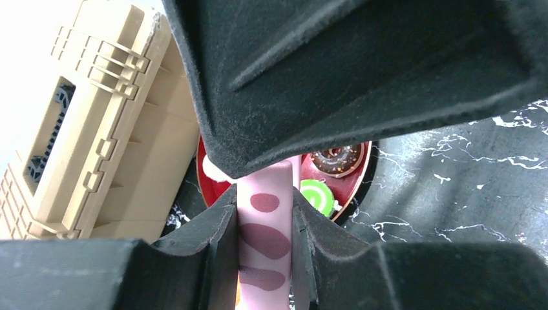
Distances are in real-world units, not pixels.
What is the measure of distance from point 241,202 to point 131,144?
365 millimetres

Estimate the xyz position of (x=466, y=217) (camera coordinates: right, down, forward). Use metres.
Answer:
(0.206, 0.063, 0.288)

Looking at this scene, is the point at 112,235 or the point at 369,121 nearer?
the point at 369,121

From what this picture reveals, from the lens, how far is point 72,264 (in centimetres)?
3.2

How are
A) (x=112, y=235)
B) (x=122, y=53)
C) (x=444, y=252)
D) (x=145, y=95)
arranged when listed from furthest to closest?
(x=112, y=235)
(x=145, y=95)
(x=122, y=53)
(x=444, y=252)

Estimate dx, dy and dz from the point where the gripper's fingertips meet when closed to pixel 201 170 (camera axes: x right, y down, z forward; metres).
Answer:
(-0.116, 0.004, 0.341)

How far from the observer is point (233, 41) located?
0.055 metres

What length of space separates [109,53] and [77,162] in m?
0.150

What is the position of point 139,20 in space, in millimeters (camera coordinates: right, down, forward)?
(-169, -178, 360)

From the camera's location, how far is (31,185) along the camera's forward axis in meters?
0.411

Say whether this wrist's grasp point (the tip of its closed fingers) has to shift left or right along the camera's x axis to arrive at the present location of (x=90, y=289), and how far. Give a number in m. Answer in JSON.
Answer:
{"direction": "left", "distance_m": 0.017}

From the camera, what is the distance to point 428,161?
12.48 inches

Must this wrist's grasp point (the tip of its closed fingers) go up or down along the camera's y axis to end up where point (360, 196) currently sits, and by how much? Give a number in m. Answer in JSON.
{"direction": "down", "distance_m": 0.031}

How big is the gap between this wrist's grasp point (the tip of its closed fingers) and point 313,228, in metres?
0.064

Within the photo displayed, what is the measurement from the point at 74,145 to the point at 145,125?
96 mm

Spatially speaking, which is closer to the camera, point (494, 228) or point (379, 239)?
point (494, 228)

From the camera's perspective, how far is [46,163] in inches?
14.81

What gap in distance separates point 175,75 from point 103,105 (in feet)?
0.370

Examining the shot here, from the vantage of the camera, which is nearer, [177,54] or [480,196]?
[480,196]

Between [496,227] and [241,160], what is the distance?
311mm

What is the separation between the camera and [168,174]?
49.8 cm

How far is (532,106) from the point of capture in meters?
0.275

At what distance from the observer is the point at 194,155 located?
1.755 feet

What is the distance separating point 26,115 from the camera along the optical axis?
489 millimetres

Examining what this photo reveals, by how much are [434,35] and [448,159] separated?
313 mm

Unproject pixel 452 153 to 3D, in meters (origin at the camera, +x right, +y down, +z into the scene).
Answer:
(0.203, -0.005, 0.306)

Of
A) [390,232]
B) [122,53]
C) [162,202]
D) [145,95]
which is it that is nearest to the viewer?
[390,232]
